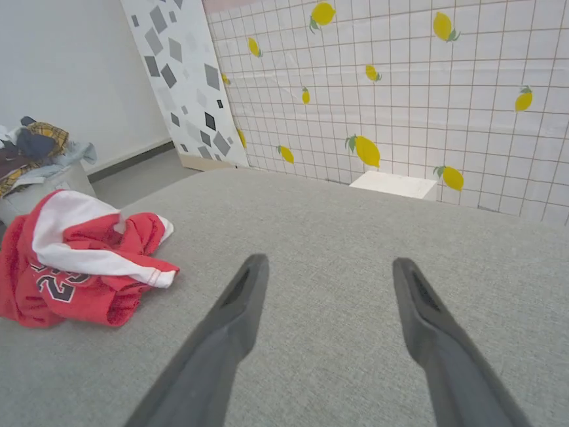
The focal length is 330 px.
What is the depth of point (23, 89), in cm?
146.3
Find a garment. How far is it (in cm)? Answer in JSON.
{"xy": [69, 262], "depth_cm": 27.0}
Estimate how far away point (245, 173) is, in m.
0.568
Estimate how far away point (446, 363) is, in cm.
7.3
